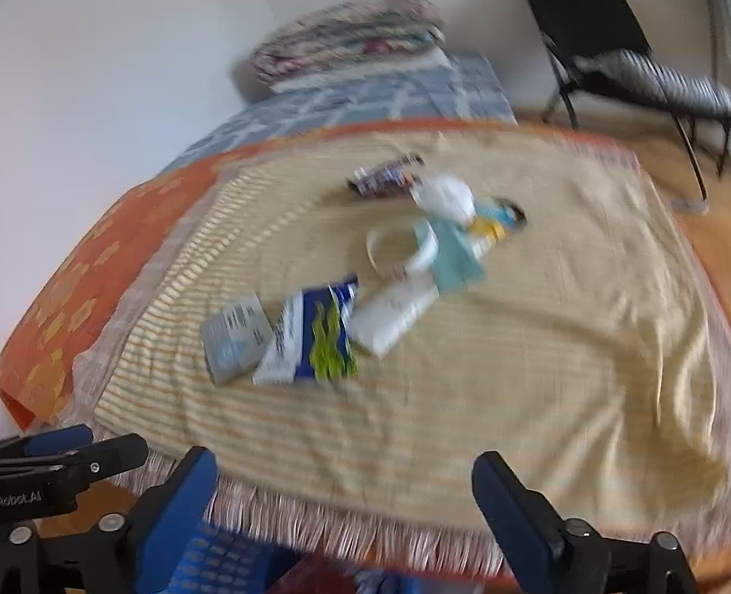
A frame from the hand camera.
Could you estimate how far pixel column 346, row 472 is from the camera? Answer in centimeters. 18.8 centimeters
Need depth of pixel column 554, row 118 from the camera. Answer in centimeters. 130.5 centimeters
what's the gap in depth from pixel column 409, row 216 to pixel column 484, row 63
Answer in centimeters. 76.9 centimeters
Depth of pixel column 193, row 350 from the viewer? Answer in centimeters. 28.0 centimeters
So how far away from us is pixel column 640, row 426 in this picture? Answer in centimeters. 16.5 centimeters
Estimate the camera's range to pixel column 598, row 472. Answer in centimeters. 15.6 centimeters
